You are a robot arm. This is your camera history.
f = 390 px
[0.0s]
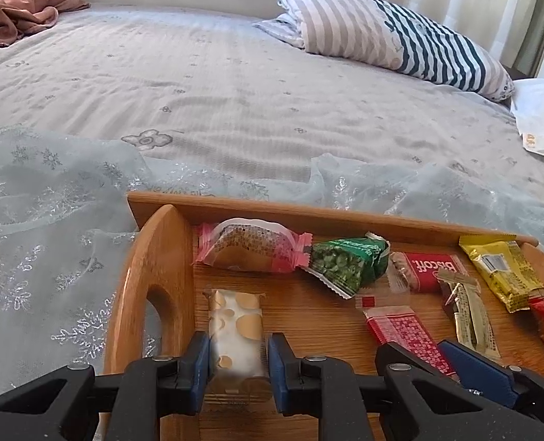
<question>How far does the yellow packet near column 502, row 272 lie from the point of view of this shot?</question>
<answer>The yellow packet near column 502, row 272 sits about 10.6 inches away.</answer>
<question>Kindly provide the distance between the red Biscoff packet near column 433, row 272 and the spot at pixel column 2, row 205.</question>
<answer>~11.9 inches</answer>
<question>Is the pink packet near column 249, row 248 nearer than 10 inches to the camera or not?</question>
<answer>Yep</answer>
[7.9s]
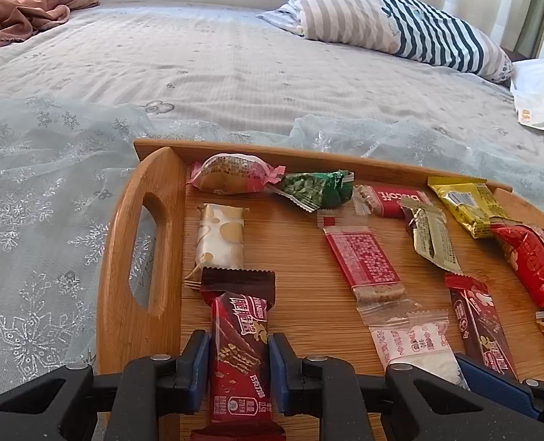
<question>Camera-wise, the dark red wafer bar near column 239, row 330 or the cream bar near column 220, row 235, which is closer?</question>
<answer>The dark red wafer bar is nearer.</answer>
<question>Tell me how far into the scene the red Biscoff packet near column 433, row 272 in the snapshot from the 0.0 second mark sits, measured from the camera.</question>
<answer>Depth: 10.0 inches.</answer>
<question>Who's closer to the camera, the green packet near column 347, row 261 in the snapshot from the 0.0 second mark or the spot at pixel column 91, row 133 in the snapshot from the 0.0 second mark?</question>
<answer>The nearer one is the green packet near column 347, row 261 in the snapshot from the 0.0 second mark.</answer>
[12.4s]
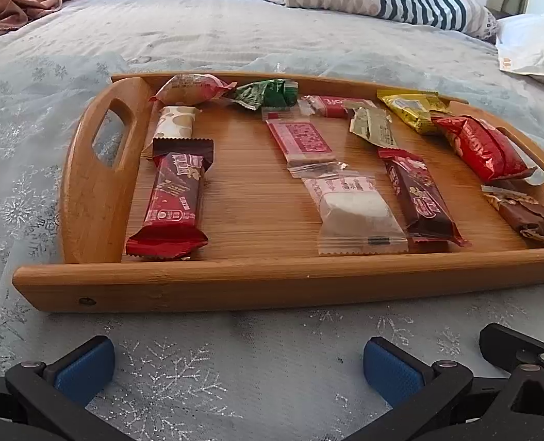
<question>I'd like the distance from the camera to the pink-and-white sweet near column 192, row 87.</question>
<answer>It's about 11.6 inches away.</answer>
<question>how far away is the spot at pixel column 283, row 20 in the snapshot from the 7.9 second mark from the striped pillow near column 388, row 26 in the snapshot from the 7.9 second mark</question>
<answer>The distance is about 12.9 inches.</answer>
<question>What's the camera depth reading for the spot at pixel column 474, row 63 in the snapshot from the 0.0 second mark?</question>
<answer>Approximately 45.6 inches.</answer>
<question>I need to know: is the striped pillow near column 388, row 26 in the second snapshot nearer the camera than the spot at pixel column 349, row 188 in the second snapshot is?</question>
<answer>Nope</answer>
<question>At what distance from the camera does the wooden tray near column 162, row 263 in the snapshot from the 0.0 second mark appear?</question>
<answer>7.3 inches or so.</answer>
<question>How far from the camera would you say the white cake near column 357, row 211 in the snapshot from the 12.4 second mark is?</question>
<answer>Somewhere near 7.5 inches.</answer>
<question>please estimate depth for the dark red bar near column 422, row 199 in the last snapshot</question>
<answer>The camera is 8.4 inches from the dark red bar near column 422, row 199 in the last snapshot.</answer>
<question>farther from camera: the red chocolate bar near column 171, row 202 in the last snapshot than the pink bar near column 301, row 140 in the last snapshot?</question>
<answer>Nope</answer>
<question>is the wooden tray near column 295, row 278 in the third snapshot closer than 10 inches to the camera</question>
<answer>Yep</answer>
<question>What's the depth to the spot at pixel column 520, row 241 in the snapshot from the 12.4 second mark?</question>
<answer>Around 8.7 inches.</answer>
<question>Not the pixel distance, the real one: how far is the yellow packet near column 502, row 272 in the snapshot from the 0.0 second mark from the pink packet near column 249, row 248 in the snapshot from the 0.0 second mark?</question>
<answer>Just about 8.2 inches.</answer>
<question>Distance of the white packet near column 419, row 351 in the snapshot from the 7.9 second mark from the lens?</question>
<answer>Somewhere near 6.7 inches.</answer>
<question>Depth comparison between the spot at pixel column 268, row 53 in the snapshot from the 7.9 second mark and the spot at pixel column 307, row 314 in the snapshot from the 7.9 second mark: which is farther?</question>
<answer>The spot at pixel column 268, row 53 in the snapshot from the 7.9 second mark is further away.</answer>
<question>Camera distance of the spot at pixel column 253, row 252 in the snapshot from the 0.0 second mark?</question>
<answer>Close to 8.2 inches.</answer>
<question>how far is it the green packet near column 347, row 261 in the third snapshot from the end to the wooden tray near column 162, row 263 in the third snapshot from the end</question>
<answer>Best guess: 4.1 inches.</answer>
